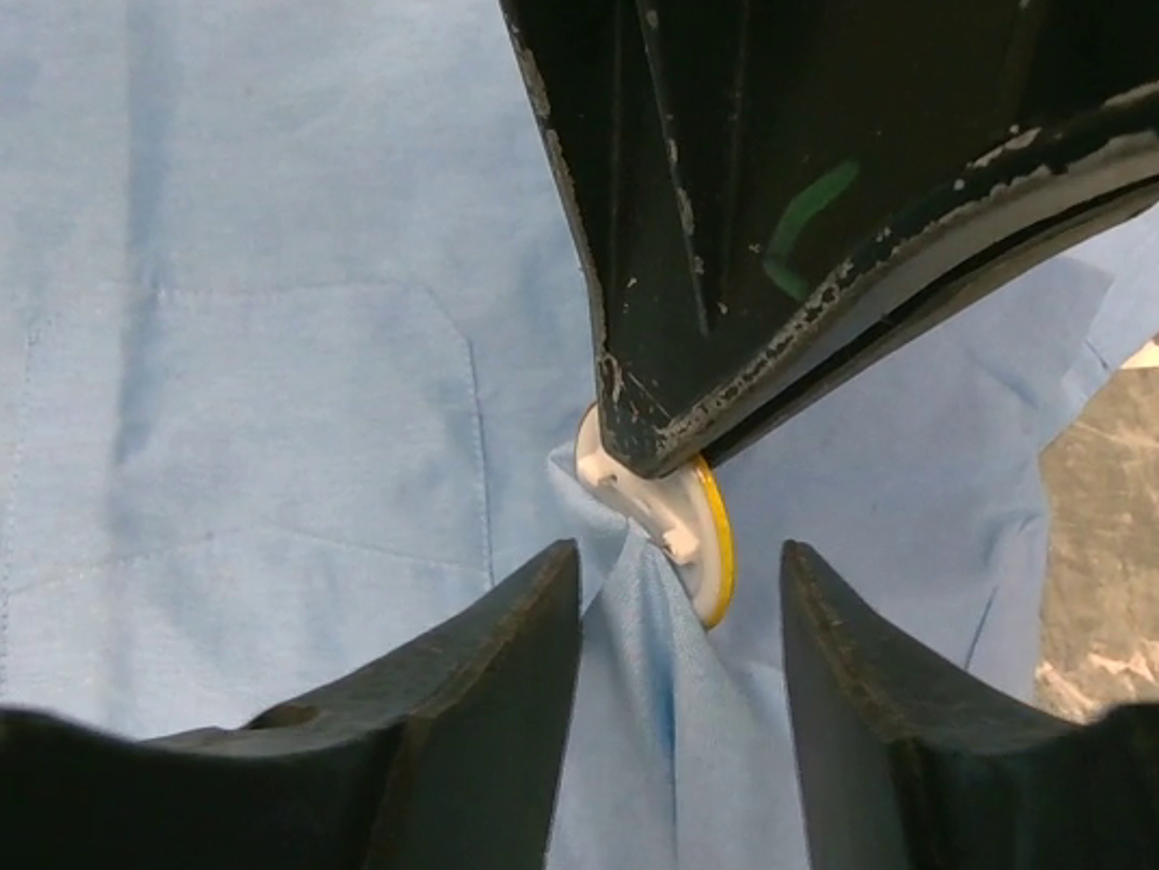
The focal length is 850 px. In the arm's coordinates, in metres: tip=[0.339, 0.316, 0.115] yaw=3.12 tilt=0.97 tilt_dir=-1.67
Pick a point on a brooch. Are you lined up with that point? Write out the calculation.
Brooch: pixel (696, 529)
Going straight down, the gripper lands at: (675, 560)
Gap right in the image ≈ 0.002 m
Gap up in the image ≈ 0.005 m
Image right, in the arm's axes = (cos(yaw), sin(yaw)) = (cos(3.12), sin(3.12)) = (-1.000, 0.022)
Image up, in the arm's axes = (-sin(yaw), cos(yaw)) = (-0.022, -1.000)
Move = gap right × image right + gap up × image up = 0.002 × (-1.000, 0.022) + 0.005 × (-0.022, -1.000) = (-0.002, -0.005) m
Target = tip + move = (0.339, 0.316) + (-0.002, -0.005) = (0.337, 0.311) m
Distance to move = √((-0.002)² + (-0.005)²) = 0.005 m
Lined up (within 0.02 m)? 0.005 < 0.02, so yes
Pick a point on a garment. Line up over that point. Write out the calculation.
Garment: pixel (260, 266)
Going straight down, the gripper lands at: (675, 560)
Gap right in the image ≈ -0.113 m
Gap up in the image ≈ 0.080 m
Image right, in the arm's axes = (cos(yaw), sin(yaw)) = (cos(3.12), sin(3.12)) = (-1.000, 0.022)
Image up, in the arm's axes = (-sin(yaw), cos(yaw)) = (-0.022, -1.000)
Move = gap right × image right + gap up × image up = -0.113 × (-1.000, 0.022) + 0.080 × (-0.022, -1.000) = (0.111, -0.082) m
Target = tip + move = (0.339, 0.316) + (0.111, -0.082) = (0.450, 0.234) m
Distance to move = √(0.111² + (-0.082)²) = 0.138 m
Lined up before the move (within 0.02 m)? 0.138 ≥ 0.02, so no
